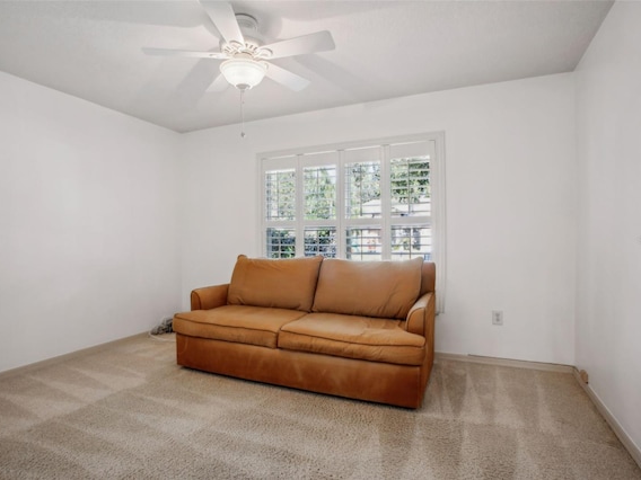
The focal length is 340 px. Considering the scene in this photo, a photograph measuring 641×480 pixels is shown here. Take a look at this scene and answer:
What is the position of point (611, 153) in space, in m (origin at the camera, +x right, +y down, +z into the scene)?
(1.74, -0.52, 2.06)

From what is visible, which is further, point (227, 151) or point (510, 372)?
point (227, 151)

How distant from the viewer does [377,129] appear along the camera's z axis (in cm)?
339

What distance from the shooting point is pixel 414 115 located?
128 inches

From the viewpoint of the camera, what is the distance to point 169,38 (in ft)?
7.44

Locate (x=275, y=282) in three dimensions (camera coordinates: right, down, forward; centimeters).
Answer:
(-41, 39, 312)

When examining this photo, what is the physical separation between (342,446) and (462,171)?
2.44m

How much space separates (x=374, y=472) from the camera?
62.7 inches

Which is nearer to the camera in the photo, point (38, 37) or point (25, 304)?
point (38, 37)

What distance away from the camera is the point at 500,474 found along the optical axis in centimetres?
157

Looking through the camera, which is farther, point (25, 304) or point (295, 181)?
point (295, 181)

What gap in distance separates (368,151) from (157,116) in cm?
236

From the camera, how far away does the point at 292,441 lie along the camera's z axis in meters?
1.85

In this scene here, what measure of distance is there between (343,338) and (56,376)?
2.35 meters

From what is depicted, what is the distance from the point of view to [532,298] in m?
2.90

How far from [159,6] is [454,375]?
321cm

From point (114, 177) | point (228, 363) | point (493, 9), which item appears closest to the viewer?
point (493, 9)

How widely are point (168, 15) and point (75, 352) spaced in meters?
2.99

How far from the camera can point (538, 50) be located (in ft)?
8.08

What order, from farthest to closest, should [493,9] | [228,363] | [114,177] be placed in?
1. [114,177]
2. [228,363]
3. [493,9]

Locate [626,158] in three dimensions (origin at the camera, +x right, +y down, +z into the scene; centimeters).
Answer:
(164, -44, 184)

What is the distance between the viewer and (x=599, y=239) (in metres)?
2.23

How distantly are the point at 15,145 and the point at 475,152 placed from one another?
3898mm
